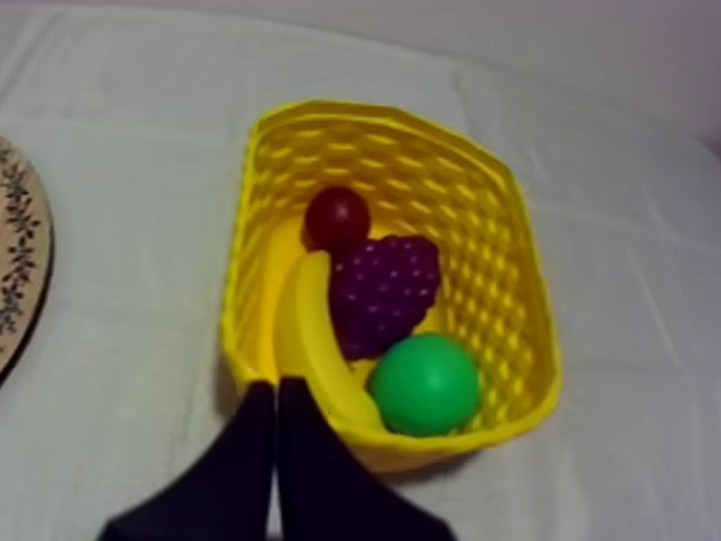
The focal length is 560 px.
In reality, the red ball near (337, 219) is 4 cm wide.
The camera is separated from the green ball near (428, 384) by 30 cm.
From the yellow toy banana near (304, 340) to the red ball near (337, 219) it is 10 cm.
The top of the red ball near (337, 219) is 4 cm above the table.
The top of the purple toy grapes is 4 cm above the table.
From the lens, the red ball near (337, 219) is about 38 cm away.
